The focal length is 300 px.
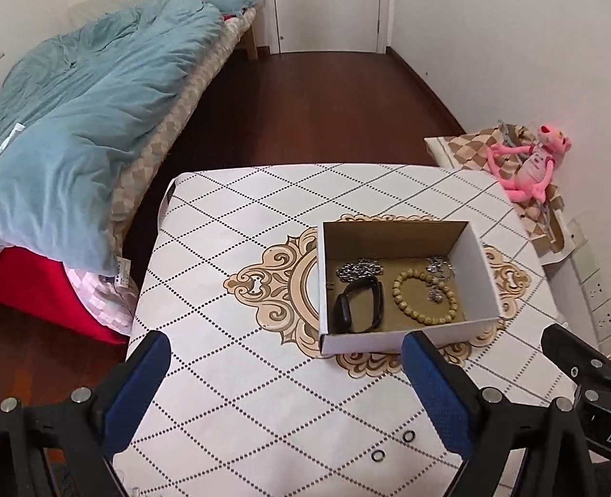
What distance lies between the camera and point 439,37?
1.141 m

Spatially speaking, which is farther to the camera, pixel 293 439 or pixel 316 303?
pixel 316 303

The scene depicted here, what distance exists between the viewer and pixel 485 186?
429 mm

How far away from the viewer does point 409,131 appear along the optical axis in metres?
1.273

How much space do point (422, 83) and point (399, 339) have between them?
1.776 meters

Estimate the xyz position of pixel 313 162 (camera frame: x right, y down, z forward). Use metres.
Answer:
(0.034, -0.338, 1.128)

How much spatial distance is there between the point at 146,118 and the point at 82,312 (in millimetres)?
397

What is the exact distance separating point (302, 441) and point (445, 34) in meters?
1.685

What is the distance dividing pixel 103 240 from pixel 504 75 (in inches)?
50.22

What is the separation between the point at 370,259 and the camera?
34.6cm

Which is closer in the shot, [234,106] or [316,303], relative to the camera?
[316,303]

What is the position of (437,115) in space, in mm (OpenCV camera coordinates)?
(738, -722, 1384)

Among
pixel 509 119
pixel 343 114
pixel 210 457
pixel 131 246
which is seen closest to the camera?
pixel 210 457

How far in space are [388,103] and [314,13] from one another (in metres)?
1.044

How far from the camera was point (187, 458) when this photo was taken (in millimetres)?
219

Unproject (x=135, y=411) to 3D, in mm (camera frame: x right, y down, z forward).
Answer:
(-53, 53, 72)

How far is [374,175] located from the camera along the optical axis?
43.7 centimetres

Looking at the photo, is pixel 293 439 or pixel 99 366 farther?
pixel 99 366

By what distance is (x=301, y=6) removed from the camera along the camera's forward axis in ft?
5.318

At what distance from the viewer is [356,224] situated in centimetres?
30.0

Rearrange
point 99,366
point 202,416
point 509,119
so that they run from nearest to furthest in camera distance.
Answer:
point 202,416, point 99,366, point 509,119

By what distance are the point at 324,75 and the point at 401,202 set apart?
5.314 feet

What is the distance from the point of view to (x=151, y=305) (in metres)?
0.316
